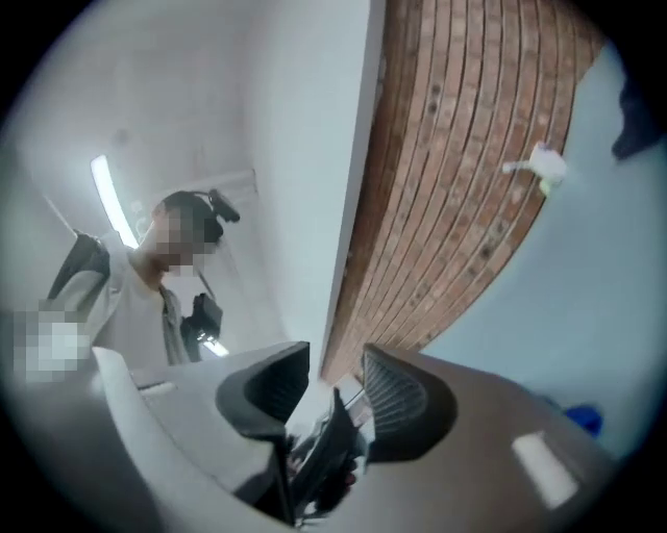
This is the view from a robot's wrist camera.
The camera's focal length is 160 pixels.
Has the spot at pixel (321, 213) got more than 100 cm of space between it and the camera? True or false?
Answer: False
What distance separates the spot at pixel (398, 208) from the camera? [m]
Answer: About 0.648 m
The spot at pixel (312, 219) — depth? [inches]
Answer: About 36.9 in
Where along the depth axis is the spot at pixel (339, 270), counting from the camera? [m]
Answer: About 1.015 m
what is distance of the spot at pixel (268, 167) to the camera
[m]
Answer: About 1.150 m
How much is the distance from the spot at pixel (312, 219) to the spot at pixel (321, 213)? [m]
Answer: About 0.110 m
